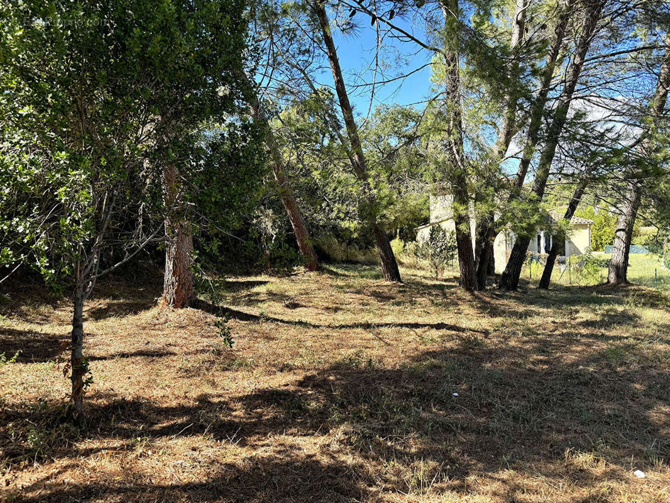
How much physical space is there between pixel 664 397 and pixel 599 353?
1452 mm

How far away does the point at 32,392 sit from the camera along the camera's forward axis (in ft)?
13.4

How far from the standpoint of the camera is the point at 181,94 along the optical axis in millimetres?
3393

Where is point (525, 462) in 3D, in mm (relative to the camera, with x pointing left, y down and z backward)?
(-1590, 1757, -3379)

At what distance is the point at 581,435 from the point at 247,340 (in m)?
4.51

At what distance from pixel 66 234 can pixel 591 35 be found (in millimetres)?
9607

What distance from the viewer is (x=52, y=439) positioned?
131 inches

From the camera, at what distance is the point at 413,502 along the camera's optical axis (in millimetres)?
2898

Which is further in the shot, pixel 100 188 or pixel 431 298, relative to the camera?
pixel 431 298

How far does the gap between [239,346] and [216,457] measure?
2.79 m

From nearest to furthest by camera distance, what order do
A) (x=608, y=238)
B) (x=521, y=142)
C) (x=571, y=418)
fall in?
(x=571, y=418), (x=521, y=142), (x=608, y=238)

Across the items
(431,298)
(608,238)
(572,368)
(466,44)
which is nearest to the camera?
(572,368)

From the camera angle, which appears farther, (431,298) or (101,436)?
(431,298)

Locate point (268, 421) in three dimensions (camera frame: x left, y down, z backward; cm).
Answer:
(65, 166, -395)

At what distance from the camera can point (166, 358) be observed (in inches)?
218

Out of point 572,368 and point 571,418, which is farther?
point 572,368

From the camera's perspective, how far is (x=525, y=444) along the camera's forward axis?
3670 millimetres

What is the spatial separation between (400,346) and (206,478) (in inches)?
149

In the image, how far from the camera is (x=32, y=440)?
3.21m

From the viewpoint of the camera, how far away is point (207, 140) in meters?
4.10

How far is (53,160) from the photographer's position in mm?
2998

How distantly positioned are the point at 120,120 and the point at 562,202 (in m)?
10.5

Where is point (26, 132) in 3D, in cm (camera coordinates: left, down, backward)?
(212, -82, -279)
